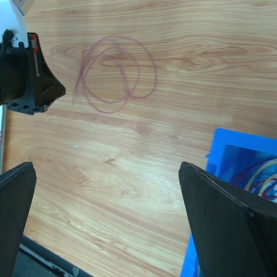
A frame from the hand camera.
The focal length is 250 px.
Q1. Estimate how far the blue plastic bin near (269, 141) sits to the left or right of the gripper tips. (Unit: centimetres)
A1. right: 12.5 cm

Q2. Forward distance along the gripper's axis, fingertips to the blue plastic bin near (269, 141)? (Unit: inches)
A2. 1.4 in

